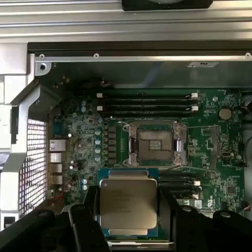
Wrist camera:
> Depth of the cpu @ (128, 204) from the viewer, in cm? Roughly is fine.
14 centimeters
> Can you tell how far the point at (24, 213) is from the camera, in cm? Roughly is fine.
19 centimeters
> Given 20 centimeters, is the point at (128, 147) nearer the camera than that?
no
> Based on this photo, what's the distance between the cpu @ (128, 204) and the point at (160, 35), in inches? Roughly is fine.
13 inches
